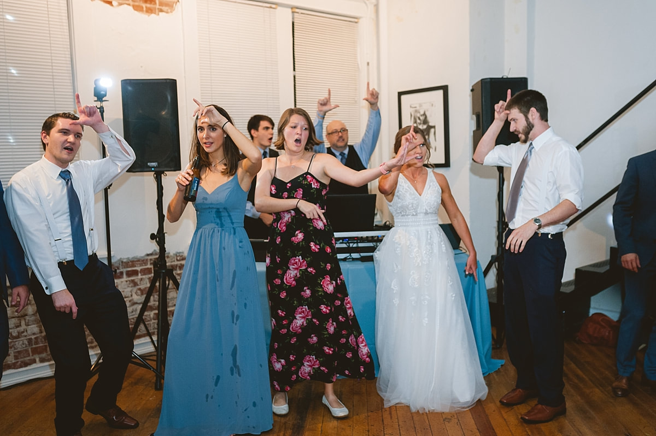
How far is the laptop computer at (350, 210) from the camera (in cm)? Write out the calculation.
Edge pixels: (325, 213), (375, 213)
True size ≈ 33.4 cm
Apparent size = 375 − 325 = 50 px
Focal length ≈ 500 px
Distance = focal length × true size / apparent size = 500 × 33.4 / 50 = 334.0 cm
